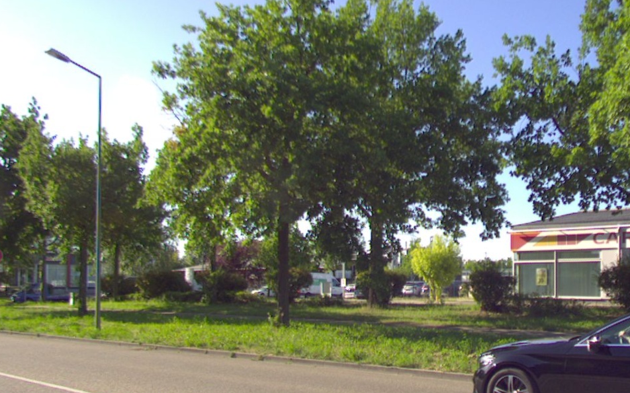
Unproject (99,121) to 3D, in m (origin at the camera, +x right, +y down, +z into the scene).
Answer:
(-6.85, -2.29, 23.13)

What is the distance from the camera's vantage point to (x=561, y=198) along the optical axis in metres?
19.8

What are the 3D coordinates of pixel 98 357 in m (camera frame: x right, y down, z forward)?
(-5.17, 3.81, 16.66)

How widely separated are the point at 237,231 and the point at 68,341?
19.8ft

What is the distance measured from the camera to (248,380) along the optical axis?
11596 mm

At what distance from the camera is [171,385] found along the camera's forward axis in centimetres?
1119

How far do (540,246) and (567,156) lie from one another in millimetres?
16295

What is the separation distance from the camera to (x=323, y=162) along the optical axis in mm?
16488

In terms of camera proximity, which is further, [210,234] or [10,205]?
[10,205]

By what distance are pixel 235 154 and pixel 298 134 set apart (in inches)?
79.4

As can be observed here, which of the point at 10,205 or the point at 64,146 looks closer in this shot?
the point at 64,146

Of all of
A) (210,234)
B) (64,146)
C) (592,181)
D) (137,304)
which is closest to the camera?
(592,181)

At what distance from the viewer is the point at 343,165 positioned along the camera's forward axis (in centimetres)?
1665

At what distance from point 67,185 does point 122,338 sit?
9595 mm

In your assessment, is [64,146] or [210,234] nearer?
[210,234]

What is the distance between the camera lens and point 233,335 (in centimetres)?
1790

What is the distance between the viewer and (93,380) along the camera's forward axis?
11823 mm

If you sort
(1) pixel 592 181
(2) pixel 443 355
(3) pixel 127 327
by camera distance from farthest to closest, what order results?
1. (3) pixel 127 327
2. (1) pixel 592 181
3. (2) pixel 443 355

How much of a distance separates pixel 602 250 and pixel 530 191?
38.2 ft

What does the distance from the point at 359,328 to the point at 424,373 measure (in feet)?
28.8

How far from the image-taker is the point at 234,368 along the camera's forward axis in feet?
45.7

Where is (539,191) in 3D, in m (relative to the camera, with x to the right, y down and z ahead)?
(7.84, -0.20, 22.41)

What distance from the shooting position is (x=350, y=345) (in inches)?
588
